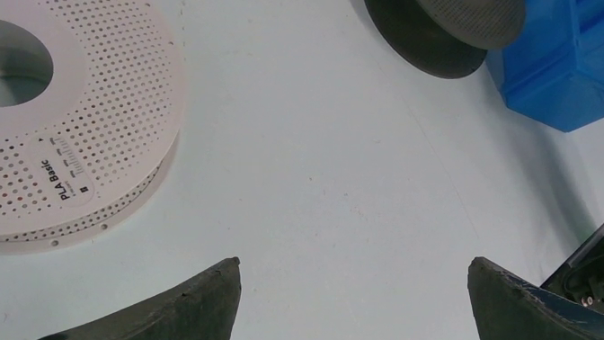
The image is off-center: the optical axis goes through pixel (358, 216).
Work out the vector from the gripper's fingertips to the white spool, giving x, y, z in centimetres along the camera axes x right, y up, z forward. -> (-16.4, 5.8, 7.2)
